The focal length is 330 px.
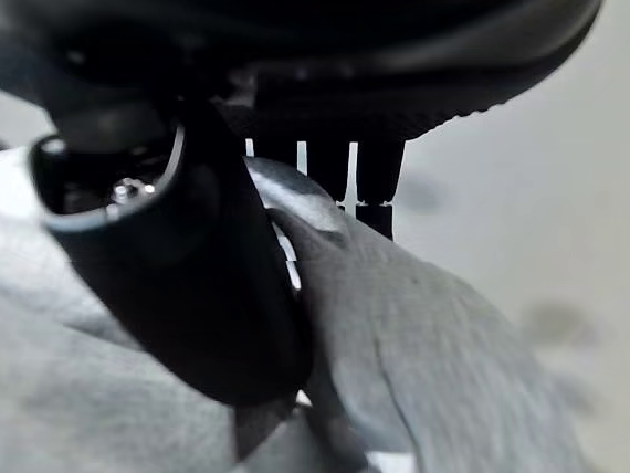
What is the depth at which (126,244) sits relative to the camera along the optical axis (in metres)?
0.061

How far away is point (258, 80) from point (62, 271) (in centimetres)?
11.5

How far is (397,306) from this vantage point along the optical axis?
0.084 meters

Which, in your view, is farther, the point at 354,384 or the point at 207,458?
the point at 207,458

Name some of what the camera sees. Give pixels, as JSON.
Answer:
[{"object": "cloth", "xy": [432, 388]}]

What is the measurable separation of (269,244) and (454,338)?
4.9 cm

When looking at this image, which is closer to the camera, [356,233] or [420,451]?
[420,451]

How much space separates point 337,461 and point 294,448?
12mm

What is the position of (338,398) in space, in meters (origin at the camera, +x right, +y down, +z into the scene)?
(0.006, 0.040, 0.081)

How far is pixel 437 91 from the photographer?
0.234ft

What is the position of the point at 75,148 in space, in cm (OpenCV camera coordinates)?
(-4.5, -1.7, 6.3)

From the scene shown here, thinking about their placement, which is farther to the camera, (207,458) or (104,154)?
(207,458)

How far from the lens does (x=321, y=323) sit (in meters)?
0.083

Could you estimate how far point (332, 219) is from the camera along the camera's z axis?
0.304 ft

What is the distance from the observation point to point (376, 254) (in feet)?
0.297

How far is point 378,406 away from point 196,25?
0.266 ft

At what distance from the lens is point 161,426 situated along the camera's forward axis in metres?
0.102

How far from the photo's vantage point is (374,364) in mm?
78
